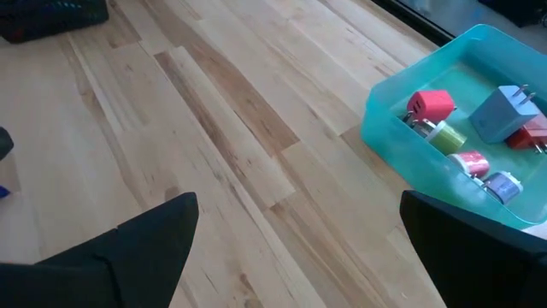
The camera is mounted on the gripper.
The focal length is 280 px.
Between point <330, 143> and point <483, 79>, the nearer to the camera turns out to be point <330, 143>.
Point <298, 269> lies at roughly 24.9 centimeters from the camera.
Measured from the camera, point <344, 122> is 35.1 centimeters away.
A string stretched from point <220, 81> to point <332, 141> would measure 17.0 centimeters.
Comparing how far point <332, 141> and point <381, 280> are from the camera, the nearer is point <381, 280>.
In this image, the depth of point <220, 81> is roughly 37.1 centimeters.
